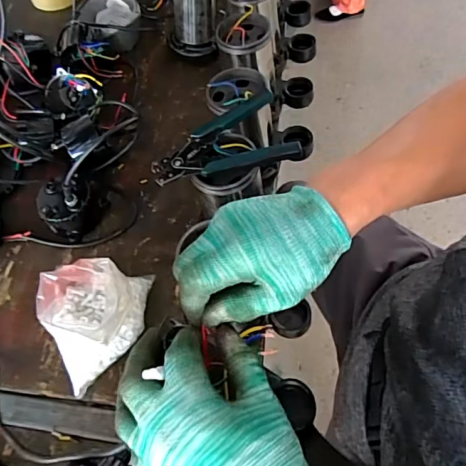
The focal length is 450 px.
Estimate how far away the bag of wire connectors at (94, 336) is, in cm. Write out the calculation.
Edge pixels: (81, 259), (81, 398)
True size parallel to the image plane ≈ 18.7 cm
Size in pixels = 398 − 259 = 139 px
Distance from the camera = focal length × true size ÷ size in pixels = 450 × 18.7 ÷ 139 = 60.5 cm
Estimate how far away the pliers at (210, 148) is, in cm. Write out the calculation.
Edge pixels: (153, 170), (310, 136)
True size parallel to the image plane ≈ 20.8 cm
Size in pixels = √((310 − 153)² + (170 − 136)²) = 161 px
Distance from the camera = focal length × true size ÷ size in pixels = 450 × 20.8 ÷ 161 = 58.1 cm
